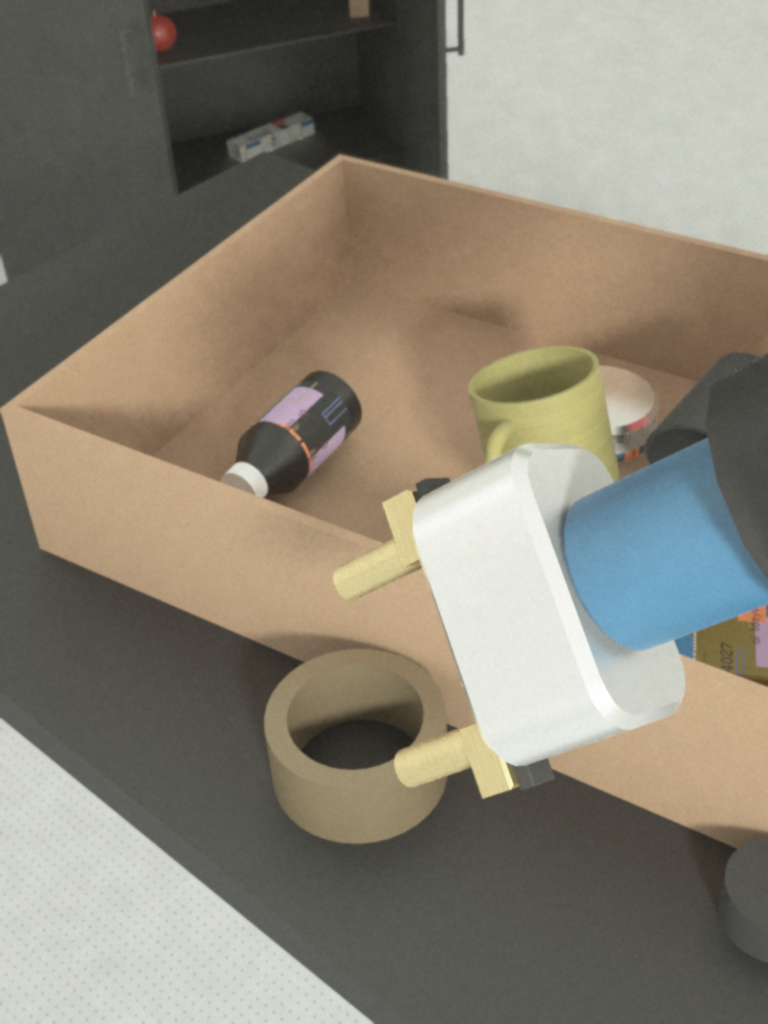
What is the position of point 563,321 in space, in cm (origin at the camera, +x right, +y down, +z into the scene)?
(14.4, -15.3, 107.6)

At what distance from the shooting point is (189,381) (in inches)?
39.80

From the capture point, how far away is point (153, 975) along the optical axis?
1.67 metres

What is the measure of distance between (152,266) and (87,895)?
92.2 centimetres

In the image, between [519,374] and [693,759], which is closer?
[693,759]

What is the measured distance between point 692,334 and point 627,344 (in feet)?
0.19

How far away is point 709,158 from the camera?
3.27 metres

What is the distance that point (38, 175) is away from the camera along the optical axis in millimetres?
2399

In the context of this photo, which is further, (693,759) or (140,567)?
(140,567)

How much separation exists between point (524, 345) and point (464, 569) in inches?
27.07

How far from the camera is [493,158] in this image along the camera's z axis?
10.890 feet

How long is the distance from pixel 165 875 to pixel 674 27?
10.064 ft

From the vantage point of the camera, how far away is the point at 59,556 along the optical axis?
0.92 m

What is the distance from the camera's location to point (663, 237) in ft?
3.22

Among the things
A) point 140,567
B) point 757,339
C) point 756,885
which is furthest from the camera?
point 757,339

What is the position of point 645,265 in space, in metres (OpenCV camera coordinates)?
(0.196, -0.185, 1.004)

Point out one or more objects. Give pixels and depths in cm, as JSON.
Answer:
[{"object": "bottle", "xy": [295, 436], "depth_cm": 93.2}]

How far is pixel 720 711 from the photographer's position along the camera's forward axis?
26.18 inches
